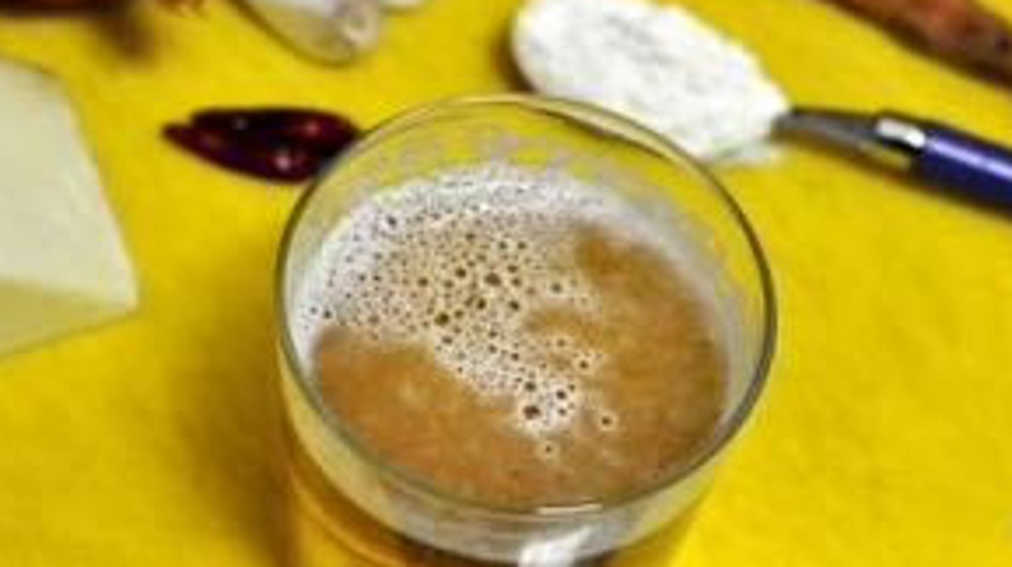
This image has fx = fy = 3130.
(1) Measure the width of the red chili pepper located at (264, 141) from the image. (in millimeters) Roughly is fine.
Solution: 15
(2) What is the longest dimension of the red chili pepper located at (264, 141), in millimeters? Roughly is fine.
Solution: 40
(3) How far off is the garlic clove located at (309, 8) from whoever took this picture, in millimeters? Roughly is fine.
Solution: 708
